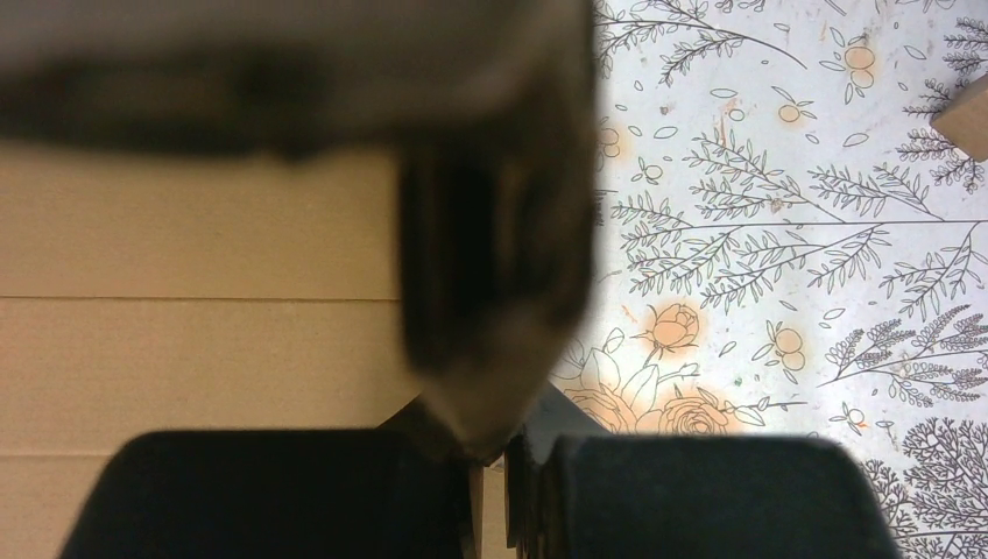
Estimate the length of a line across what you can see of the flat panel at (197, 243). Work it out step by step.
Actual size ≈ 5.5 cm
Endpoints: (197, 298), (198, 165)
Size in the image = sqrt((198 - 197)^2 + (298 - 165)^2) = 133 px
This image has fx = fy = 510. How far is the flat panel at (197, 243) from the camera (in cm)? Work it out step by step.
Depth = focal length * actual size / size in the image = 510 * 5.5 / 133 = 21.1 cm
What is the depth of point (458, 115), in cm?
20.9
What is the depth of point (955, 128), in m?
0.20
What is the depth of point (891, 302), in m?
0.20
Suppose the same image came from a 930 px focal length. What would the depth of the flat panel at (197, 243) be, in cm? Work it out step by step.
Depth = focal length * actual size / size in the image = 930 * 5.5 / 133 = 38.5 cm
